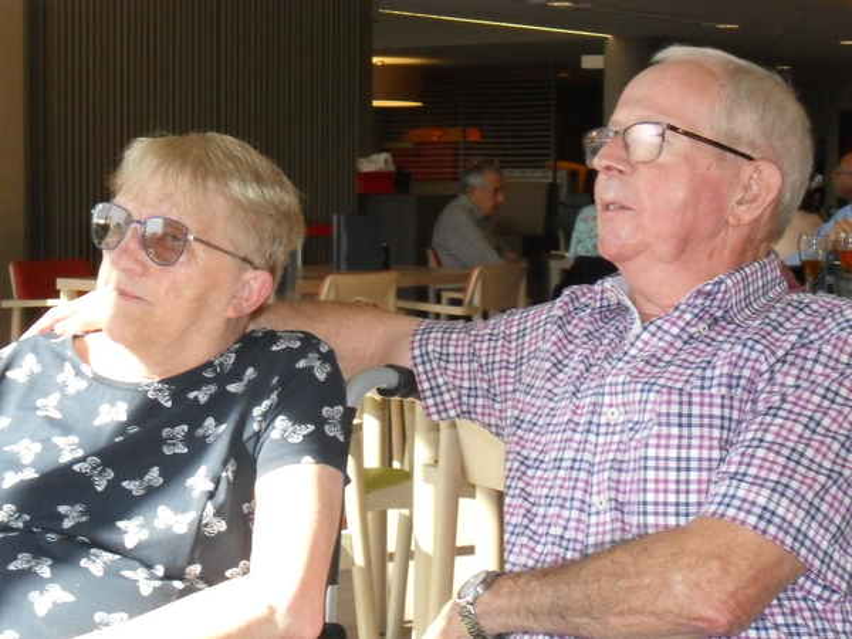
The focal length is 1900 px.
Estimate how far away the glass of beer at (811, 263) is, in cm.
560.7
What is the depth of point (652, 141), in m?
1.857
